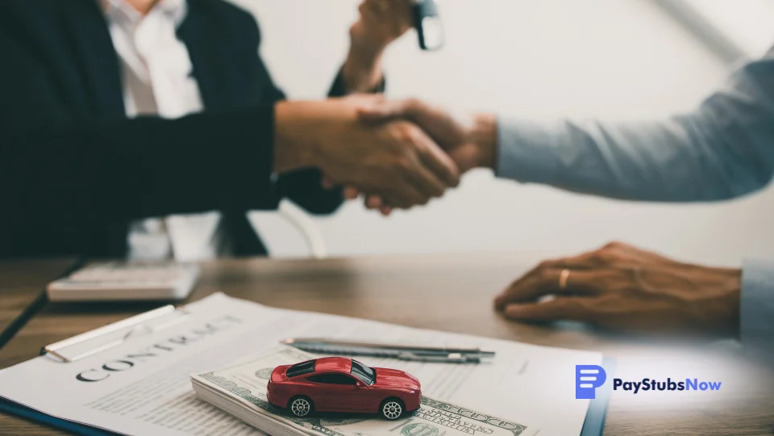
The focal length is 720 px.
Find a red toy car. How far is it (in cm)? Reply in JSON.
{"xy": [342, 387], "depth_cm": 35.7}
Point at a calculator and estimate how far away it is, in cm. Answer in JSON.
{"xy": [125, 282], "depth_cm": 58.0}
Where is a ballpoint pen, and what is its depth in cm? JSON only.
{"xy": [388, 350], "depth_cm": 44.8}
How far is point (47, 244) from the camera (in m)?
0.825
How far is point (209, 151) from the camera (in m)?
0.671
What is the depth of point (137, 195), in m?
0.680
